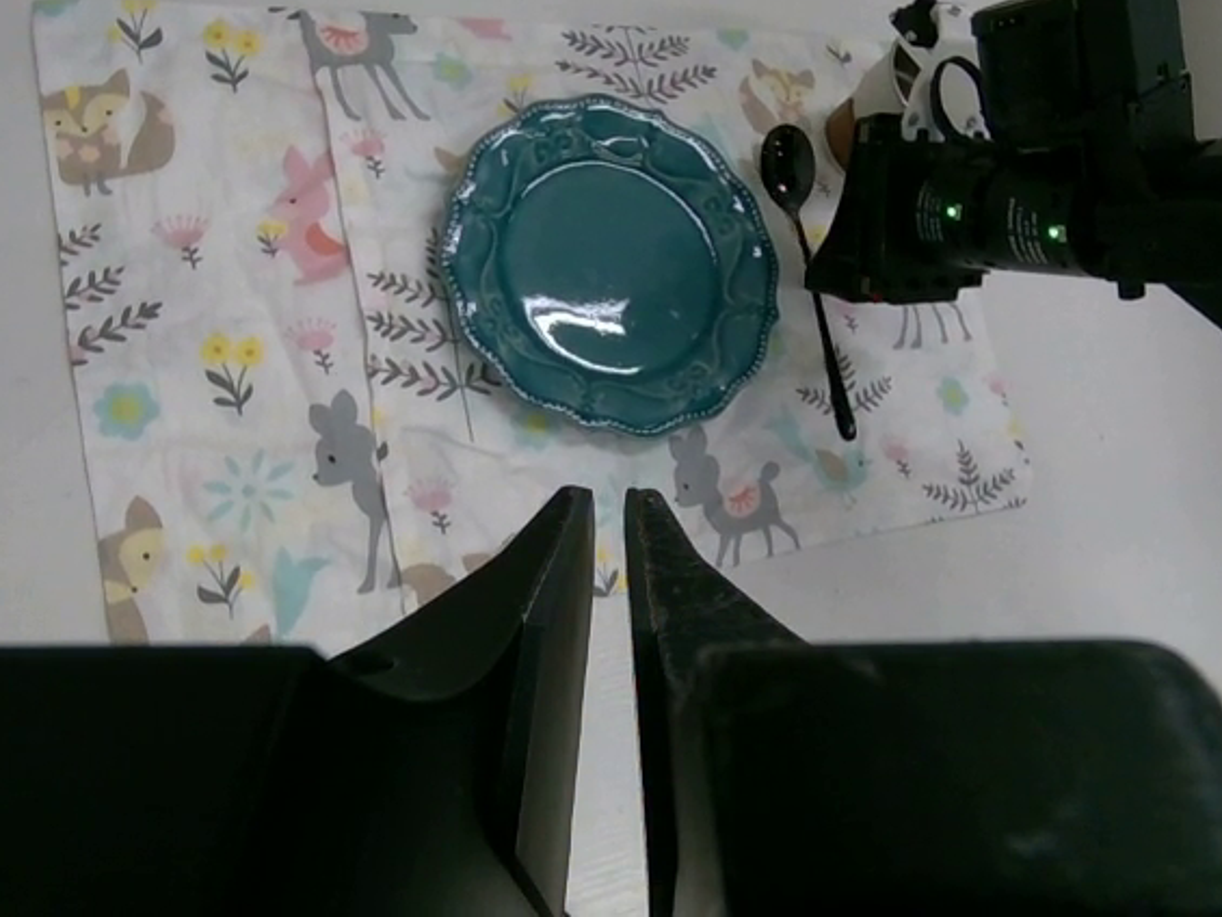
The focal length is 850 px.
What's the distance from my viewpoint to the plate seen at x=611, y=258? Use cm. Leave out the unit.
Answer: 49.5
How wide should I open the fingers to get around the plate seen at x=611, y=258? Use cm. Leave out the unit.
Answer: 19.7
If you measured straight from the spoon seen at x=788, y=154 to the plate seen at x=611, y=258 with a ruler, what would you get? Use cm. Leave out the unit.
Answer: 15.0
